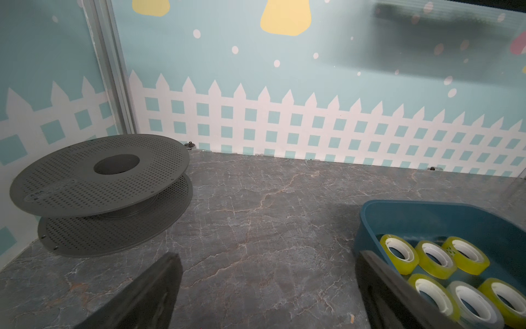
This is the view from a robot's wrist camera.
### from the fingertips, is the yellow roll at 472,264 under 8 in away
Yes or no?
no

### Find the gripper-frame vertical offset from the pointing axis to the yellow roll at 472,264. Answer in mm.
The up/down offset of the yellow roll at 472,264 from the tool axis, in the end effector's frame, is 160 mm down.

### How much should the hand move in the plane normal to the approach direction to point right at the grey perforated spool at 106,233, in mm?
It's 216 mm to the left and 110 mm down in the gripper's frame.

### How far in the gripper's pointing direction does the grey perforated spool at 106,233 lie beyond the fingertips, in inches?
Close to 4.7 in.

